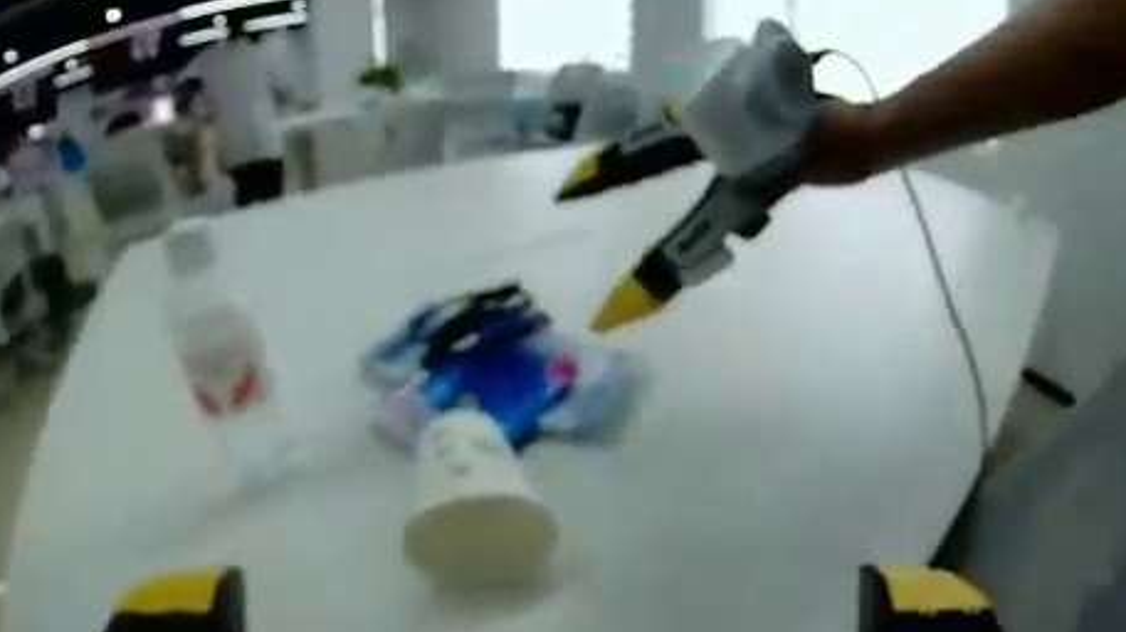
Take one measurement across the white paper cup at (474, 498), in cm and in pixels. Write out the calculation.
Real size ≈ 5.5 cm
Endpoints: (418, 498), (537, 498)
Size in the image = 537 - 418 = 119 px
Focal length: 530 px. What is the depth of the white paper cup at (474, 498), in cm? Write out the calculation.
Distance from the camera = focal length × real size / size in the image = 530 × 5.5 / 119 = 24.5 cm
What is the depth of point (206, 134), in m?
2.086
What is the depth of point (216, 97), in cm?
205.0
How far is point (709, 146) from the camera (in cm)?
22.9
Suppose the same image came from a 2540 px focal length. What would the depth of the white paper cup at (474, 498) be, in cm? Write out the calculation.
Distance from the camera = focal length × real size / size in the image = 2540 × 5.5 / 119 = 117.4 cm
